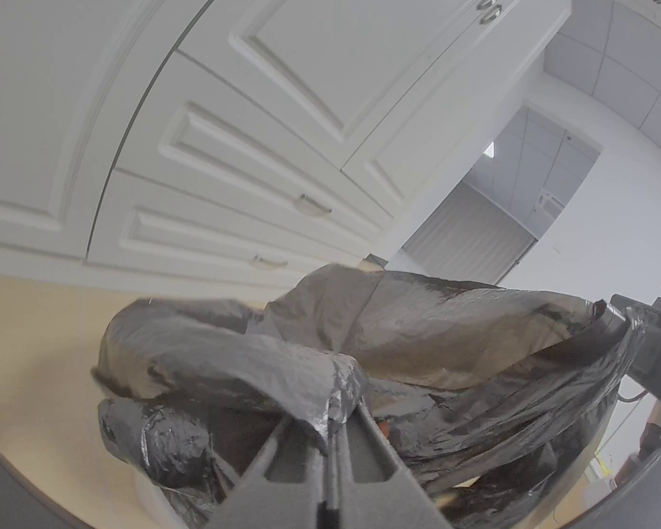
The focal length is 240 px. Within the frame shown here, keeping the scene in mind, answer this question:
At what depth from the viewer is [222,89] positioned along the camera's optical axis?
28.3cm

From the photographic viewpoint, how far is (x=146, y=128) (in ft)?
0.846

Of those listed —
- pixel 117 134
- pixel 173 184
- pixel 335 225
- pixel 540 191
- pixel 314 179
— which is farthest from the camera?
pixel 540 191

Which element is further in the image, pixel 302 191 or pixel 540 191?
pixel 540 191

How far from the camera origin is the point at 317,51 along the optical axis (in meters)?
0.312

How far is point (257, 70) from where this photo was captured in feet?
0.952

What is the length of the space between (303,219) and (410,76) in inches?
16.17

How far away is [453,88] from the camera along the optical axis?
0.527m

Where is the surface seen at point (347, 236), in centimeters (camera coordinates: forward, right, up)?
(74.8, 5.2, 8.5)

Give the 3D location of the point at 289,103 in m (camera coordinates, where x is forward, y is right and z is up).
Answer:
(0.358, -0.068, 0.267)

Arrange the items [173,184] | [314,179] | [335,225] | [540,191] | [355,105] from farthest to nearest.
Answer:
1. [540,191]
2. [335,225]
3. [314,179]
4. [355,105]
5. [173,184]

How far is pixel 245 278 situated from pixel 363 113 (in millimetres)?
481

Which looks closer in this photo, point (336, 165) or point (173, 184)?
point (173, 184)

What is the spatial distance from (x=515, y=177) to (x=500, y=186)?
75.9 centimetres

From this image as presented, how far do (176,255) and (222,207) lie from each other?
0.449ft

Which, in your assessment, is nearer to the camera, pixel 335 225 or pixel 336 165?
pixel 336 165

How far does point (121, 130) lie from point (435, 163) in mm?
819

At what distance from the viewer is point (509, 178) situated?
4254mm

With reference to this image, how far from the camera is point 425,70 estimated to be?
17.44 inches

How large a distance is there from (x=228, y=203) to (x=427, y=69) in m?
0.531

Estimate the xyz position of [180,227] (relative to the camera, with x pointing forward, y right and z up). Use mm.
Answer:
(401, -275, 68)

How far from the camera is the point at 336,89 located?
0.382 meters

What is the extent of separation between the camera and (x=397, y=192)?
2.421ft
